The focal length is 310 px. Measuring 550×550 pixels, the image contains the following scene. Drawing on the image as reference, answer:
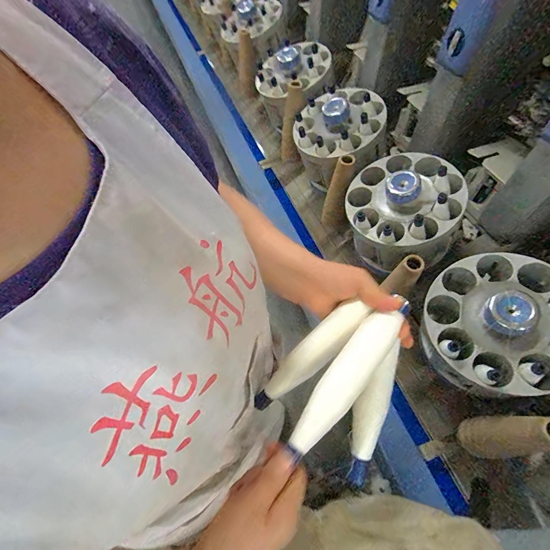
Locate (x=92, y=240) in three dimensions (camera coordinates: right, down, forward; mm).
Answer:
(-91, -17, 153)

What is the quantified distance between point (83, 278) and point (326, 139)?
82.8cm

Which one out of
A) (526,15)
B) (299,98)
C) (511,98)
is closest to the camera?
(526,15)

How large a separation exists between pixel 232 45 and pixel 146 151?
129.9cm

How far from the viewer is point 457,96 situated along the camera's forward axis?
0.811m

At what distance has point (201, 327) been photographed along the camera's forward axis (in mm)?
209

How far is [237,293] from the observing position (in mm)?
238

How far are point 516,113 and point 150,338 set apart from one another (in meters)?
0.909

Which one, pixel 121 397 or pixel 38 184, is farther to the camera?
pixel 121 397

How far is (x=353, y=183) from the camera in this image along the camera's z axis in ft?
2.502

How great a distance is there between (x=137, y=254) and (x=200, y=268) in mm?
45

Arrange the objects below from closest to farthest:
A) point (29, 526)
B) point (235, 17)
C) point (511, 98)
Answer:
point (29, 526), point (511, 98), point (235, 17)

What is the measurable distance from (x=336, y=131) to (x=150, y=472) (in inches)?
34.61

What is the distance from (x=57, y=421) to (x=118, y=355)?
0.123ft

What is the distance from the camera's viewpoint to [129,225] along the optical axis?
0.550ft

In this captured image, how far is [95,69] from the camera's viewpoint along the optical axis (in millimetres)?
175

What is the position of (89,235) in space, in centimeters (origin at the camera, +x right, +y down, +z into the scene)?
(-9.1, -2.0, 15.2)

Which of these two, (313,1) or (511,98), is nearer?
(511,98)

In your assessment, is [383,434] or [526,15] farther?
[383,434]

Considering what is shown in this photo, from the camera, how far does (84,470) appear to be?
0.503 ft

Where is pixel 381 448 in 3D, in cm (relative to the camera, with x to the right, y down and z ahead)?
(31.7, 51.5, 91.3)

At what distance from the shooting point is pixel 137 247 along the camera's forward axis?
172 millimetres

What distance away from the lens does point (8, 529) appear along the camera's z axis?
5.19 inches
